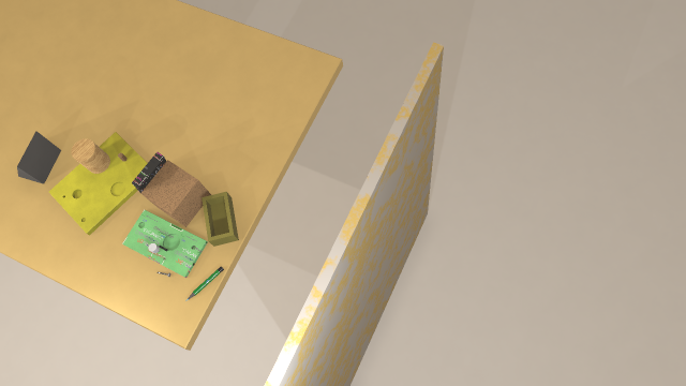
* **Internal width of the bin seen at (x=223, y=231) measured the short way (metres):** 0.034
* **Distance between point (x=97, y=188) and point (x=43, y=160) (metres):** 0.124
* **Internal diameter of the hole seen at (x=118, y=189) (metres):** 0.031
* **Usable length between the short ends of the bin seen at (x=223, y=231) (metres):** 0.074
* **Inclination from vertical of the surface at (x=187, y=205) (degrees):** 1
